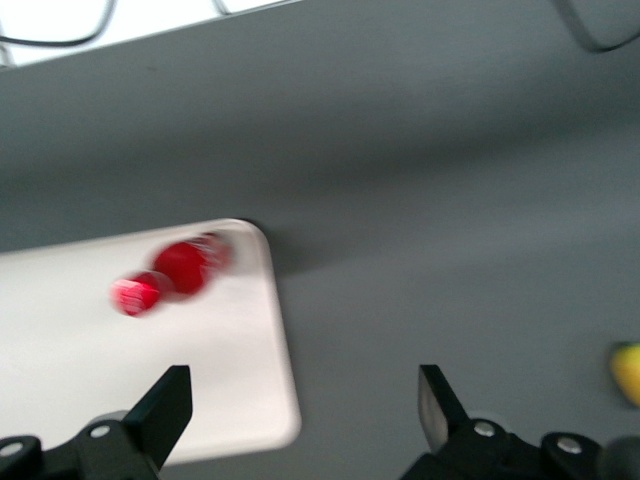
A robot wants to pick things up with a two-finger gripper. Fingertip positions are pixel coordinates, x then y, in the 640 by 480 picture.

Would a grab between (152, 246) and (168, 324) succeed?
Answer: Yes

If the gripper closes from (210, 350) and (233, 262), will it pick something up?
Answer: No

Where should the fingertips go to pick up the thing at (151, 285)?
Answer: [[152, 247], [169, 323]]

